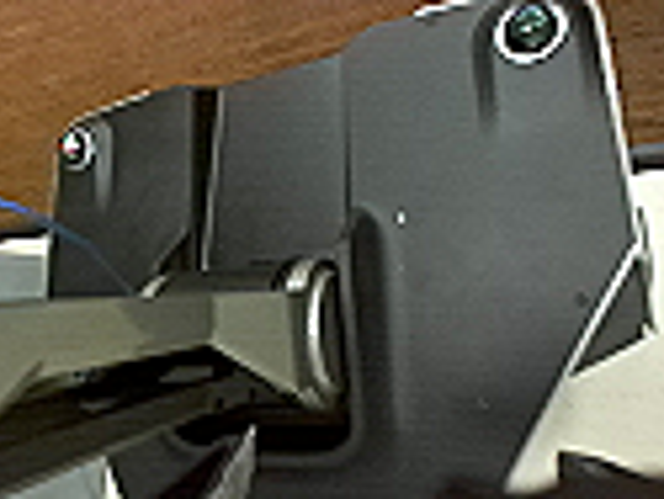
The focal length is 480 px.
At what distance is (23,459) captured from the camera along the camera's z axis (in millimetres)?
192

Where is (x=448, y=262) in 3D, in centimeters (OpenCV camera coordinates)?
(9.8, 1.1, 40.4)

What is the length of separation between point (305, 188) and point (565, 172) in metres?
0.248

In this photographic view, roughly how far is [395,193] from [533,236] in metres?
0.120

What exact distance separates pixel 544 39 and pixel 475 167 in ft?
0.386

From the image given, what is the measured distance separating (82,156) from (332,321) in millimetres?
420

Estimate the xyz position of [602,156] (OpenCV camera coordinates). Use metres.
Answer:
(0.212, -0.073, 0.378)

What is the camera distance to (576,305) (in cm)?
36.8

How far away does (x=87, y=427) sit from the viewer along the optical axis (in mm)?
220

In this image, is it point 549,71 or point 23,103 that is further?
point 23,103

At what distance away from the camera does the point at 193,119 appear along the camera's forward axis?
55.3cm

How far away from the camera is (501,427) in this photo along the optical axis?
373mm

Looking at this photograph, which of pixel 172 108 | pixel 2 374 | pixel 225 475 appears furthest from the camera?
pixel 172 108

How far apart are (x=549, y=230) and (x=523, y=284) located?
4.7cm

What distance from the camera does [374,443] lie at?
0.396 meters

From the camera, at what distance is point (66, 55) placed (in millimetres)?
930

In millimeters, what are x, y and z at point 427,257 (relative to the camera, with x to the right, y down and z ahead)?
(81, 7, 409)

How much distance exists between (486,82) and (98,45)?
796 mm

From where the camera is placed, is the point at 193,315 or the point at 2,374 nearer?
the point at 2,374

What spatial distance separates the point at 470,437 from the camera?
14.93 inches

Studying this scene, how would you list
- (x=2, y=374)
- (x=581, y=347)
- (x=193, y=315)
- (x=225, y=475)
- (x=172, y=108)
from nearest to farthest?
(x=225, y=475) < (x=2, y=374) < (x=193, y=315) < (x=581, y=347) < (x=172, y=108)

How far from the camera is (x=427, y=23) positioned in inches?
17.50
